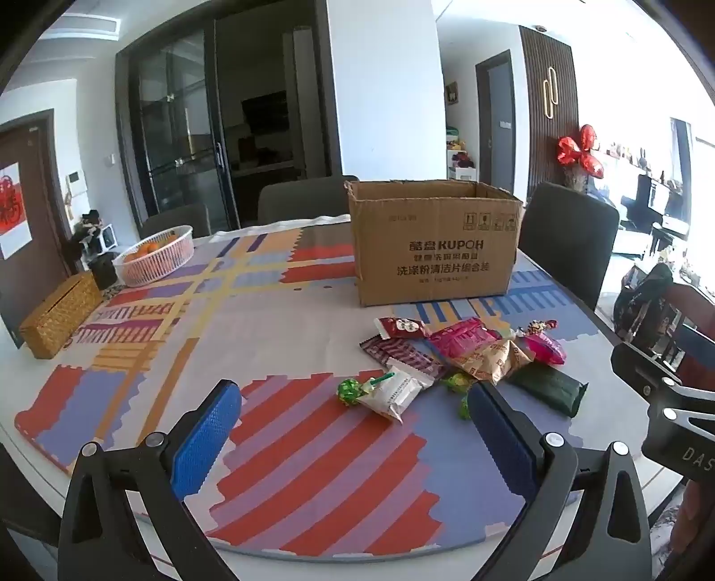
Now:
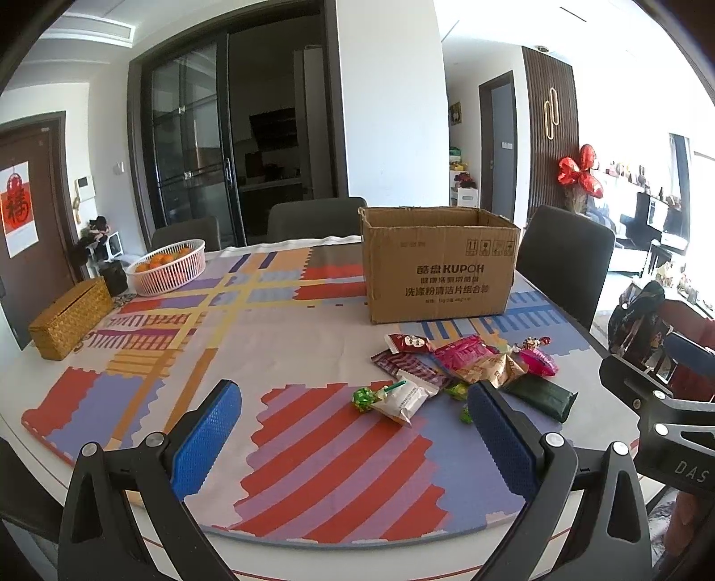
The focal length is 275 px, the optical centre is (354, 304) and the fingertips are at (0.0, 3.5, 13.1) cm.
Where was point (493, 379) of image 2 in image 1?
[495, 369]
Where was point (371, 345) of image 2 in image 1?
[360, 330]
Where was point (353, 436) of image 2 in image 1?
[337, 435]
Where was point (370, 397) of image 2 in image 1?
[355, 391]
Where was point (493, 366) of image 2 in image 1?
[495, 353]
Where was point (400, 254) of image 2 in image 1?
[389, 229]
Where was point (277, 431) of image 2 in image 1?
[256, 427]
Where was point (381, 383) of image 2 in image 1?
[369, 373]
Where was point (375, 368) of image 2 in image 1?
[364, 356]
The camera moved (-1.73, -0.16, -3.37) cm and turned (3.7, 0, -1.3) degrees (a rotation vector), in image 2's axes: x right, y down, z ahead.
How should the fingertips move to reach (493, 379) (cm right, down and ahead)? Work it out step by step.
In image 1: (495, 369)
Lens distortion: too large to triangulate
Depth by eye ≈ 25.6 cm
Right of the camera ≈ 14.7 cm
Down from the camera ≈ 8.0 cm
Offset = (right, down, depth) − fingertips = (14.7, 8.0, 25.6) − (0.0, 3.5, 13.1) = (14.7, 4.5, 12.5) cm
If I closed now, would that point be between the fingertips? no
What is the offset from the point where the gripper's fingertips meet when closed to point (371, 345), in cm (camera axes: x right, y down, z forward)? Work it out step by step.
In image 1: (360, 330)
Lens distortion: small
Corrected for the turn = (360, 330) rotated by (-3.7, 0, 1.3) degrees = (359, 348)
Shift in x = 359 − 371 = -12 px
Pixels from centre = 359 − 354 = 5 px
Depth = (focal length × move right − pixels from centre × move ahead) ÷ shift = (275 × (-1.73) − 5 × (-3.37)) ÷ (-12) = (-475.75 − (-16.85)) ÷ (-12) = -458.9 ÷ (-12) = 38.2 cm
Right of the camera = (x − centre x) × depth ÷ focal length = (371 − 354) × 38.2 ÷ 275 = 2.4 cm
Down from the camera = (y − centre y) × depth ÷ focal length = (345 − 304) × 38.2 ÷ 275 = 5.7 cm
Offset = (right, down, depth) − fingertips = (2.4, 5.7, 38.2) − (0.0, 3.5, 13.1) = (2.4, 2.2, 25.1) cm
If I closed now, would that point be between the fingertips? no
